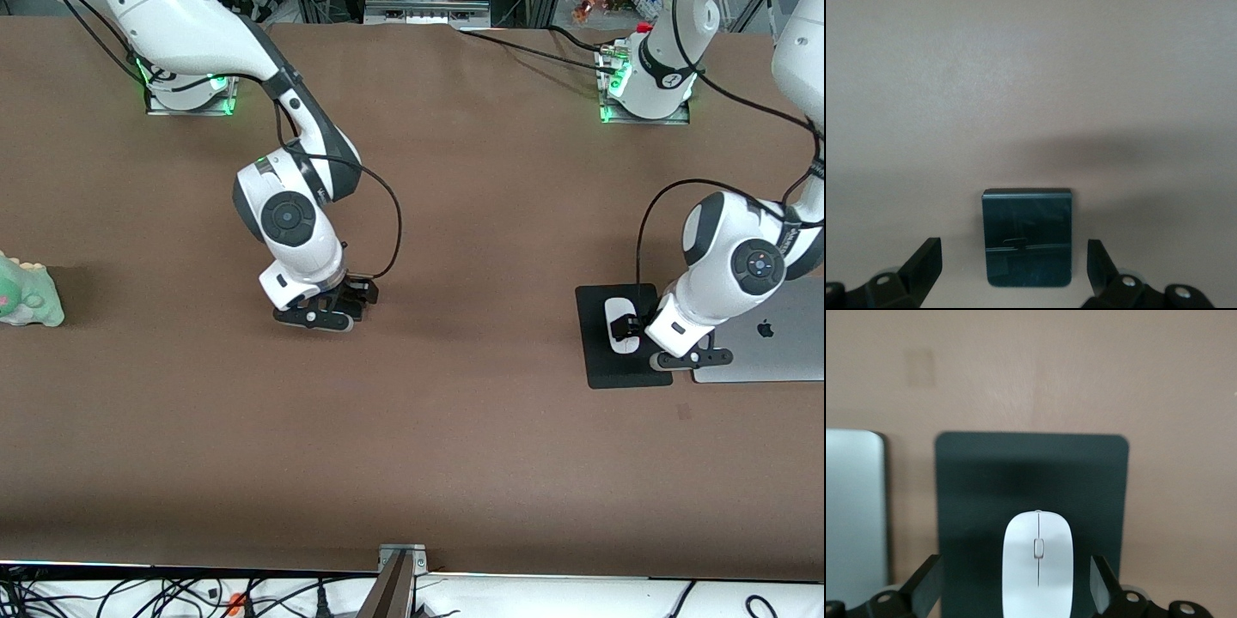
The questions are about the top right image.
Q: Tell me how wide the black phone at (1026,237) is. Tell me briefly.
A: Approximately 69 mm.
Q: The black phone at (1026,237) is how far from the camera? Answer in a sentence.
A: The black phone at (1026,237) sits about 195 mm away.
